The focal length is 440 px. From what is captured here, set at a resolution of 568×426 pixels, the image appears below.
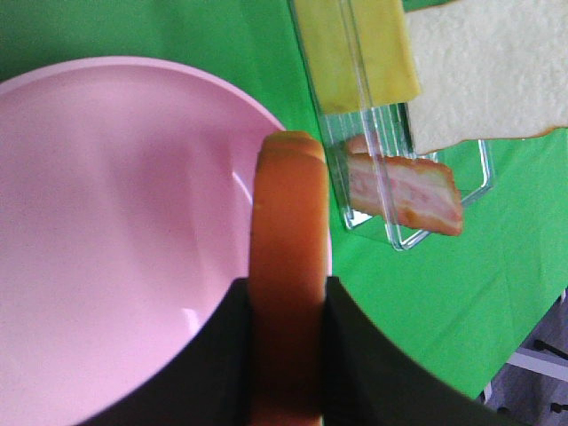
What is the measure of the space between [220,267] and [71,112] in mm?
106

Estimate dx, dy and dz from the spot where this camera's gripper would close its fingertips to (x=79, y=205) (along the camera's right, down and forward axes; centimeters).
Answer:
(-8.9, -2.7, 7.2)

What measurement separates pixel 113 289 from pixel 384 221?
0.542 feet

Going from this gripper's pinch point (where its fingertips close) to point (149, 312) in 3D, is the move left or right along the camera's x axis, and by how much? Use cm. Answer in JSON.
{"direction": "left", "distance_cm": 6.5}

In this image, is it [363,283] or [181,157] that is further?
[363,283]

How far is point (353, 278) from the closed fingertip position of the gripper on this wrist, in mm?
211

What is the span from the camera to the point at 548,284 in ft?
1.86

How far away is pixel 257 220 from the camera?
0.10m

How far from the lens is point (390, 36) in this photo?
0.23m

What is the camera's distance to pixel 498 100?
31.3cm

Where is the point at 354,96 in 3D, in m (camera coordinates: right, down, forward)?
(0.044, -0.059, 0.265)

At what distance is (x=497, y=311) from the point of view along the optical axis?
47.5cm

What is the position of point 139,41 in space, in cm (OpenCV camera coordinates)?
(-7.0, -7.5, 21.8)

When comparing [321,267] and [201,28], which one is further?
[201,28]

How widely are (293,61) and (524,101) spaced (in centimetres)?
16.3

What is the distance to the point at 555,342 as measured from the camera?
2575 millimetres

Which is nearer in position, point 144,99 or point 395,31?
point 144,99

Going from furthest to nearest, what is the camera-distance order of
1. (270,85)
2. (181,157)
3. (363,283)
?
(363,283)
(270,85)
(181,157)

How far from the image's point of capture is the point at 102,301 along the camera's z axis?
0.20 m

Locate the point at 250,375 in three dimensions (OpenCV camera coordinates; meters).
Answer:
(-0.007, 0.041, 0.099)

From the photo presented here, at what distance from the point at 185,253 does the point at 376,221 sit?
134mm

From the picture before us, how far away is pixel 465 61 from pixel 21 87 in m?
0.28

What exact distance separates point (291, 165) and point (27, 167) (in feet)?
0.43

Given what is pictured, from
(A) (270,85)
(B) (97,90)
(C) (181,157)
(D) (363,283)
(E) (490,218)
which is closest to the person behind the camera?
(B) (97,90)

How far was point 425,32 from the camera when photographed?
0.32 meters

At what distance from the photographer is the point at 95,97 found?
0.614 ft

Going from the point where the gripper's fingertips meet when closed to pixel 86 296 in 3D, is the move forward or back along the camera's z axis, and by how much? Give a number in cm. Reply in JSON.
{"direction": "forward", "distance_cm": 7.5}
